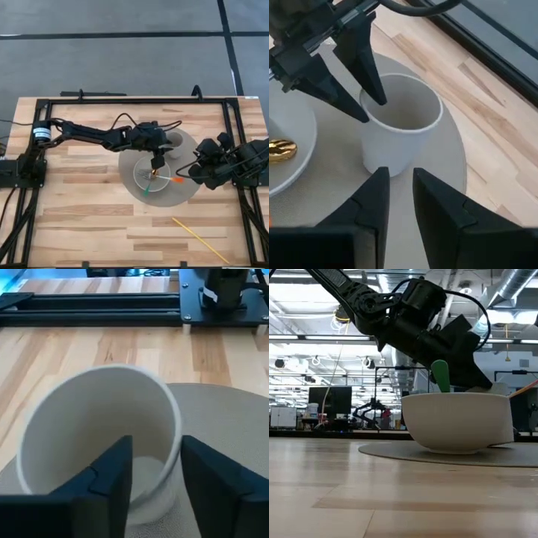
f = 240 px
Only counting the approach direction, the green-handled spoon seen at 277,151 is forward of the fingertip plane by 0.170 meters.
The arm's lateral step to align the jaws with the green-handled spoon seen at 277,151 is 0.133 meters to the left.
